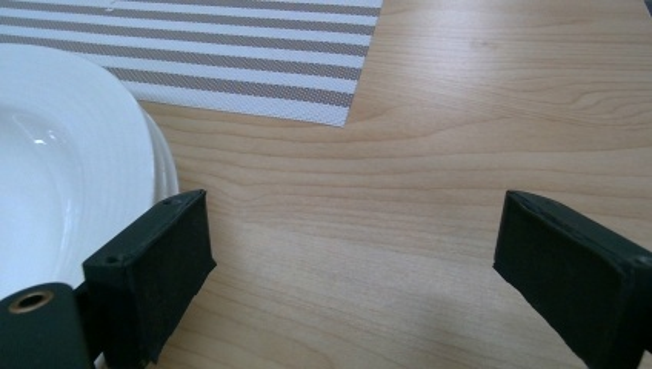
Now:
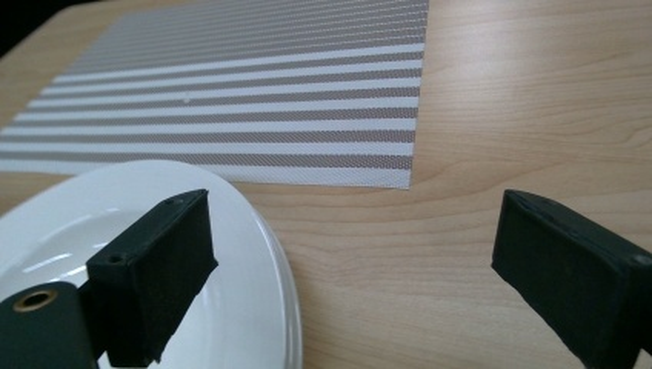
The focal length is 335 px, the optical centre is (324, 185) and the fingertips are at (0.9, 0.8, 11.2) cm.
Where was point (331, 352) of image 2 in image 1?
[223, 294]
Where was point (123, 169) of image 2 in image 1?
out of view
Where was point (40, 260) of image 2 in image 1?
out of view
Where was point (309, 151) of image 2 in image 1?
[240, 77]
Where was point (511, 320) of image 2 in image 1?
[428, 271]
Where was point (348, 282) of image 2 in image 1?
[257, 218]
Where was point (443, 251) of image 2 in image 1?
[369, 194]
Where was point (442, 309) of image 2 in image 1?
[356, 255]
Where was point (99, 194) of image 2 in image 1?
out of view
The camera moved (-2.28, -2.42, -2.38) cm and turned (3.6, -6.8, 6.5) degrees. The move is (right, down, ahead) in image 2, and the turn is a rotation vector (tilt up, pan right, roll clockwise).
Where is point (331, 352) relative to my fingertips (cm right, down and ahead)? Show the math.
Match in image 1: (223, 294)
Lens distortion: small
With the camera's turn undone = (223, 294) rotated by (-3.6, 6.8, -6.5) degrees = (277, 323)
Disparity in x = 277 − 331 = -54 px
Pixels from centre = 277 − 324 = -47 px
Depth = (focal length × move right − pixels from centre × move ahead) / disparity = (335 × (-2.28) − (-47) × (-2.38)) / (-54) = (-763.8 − 111.86) / (-54) = -875.66 / (-54) = 16.2 cm
Right of the camera = (x − centre x) × depth / focal length = (331 − 324) × 16.2 / 335 = 0.3 cm
Down from the camera = (y − centre y) × depth / focal length = (352 − 185) × 16.2 / 335 = 8.1 cm
Offset = (right, down, depth) − fingertips = (0.3, 8.1, 16.2) − (0.9, 0.8, 11.2) = (-0.6, 7.3, 5.0) cm
Between the fingers? no
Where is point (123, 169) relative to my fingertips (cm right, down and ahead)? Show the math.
Match in image 1: out of view, so can't triangulate
Depth by eye ≈ 19.3 cm
Right of the camera = (x − centre x) × depth / focal length = (123 − 324) × 19.3 / 335 = -11.6 cm
Down from the camera = (y − centre y) × depth / focal length = (169 − 185) × 19.3 / 335 = -0.9 cm
Offset = (right, down, depth) − fingertips = (-11.6, -0.9, 19.3) − (0.9, 0.8, 11.2) = (-12.5, -1.7, 8.1) cm
Between the fingers? no
